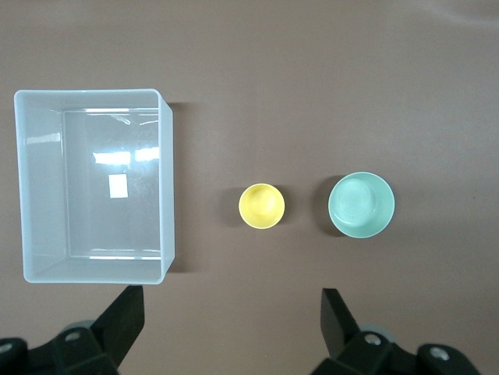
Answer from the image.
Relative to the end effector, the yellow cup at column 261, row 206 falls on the right.
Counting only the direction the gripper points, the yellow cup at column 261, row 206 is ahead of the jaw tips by 0.423 meters.
